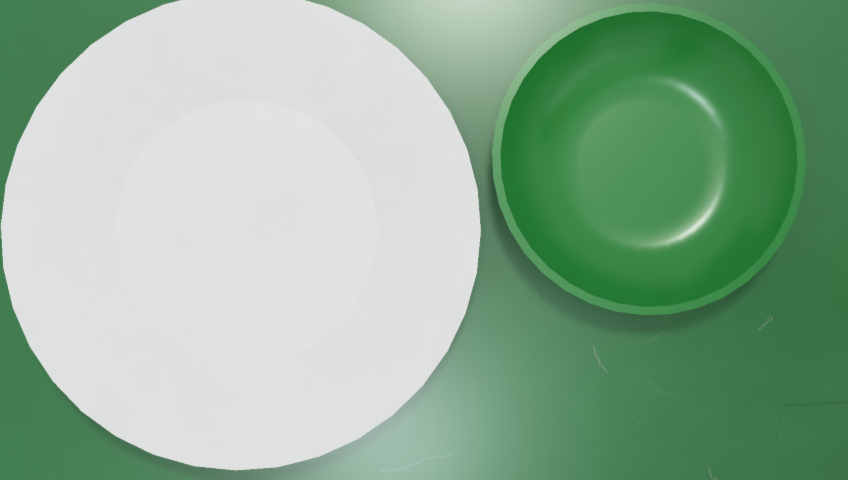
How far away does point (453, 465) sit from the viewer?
1.643 ft

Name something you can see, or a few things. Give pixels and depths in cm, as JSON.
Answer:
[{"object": "plate", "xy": [240, 231], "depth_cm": 50.2}]

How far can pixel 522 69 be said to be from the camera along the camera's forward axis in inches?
19.20

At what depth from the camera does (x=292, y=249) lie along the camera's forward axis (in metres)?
0.502

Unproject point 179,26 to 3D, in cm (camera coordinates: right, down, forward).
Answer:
(-8.9, -7.8, 49.5)

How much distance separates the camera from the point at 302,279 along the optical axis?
50.1 cm

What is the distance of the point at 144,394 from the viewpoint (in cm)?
49.0

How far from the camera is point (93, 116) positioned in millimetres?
496

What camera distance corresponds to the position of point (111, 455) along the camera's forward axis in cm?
50.1

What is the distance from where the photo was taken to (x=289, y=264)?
0.501 metres

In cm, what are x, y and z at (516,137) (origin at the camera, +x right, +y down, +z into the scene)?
(3.4, -3.7, 49.3)

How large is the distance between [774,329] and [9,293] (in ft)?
0.932

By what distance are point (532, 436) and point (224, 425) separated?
0.113 meters

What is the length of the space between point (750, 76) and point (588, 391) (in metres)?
0.129

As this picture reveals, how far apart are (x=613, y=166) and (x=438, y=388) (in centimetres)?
10.5
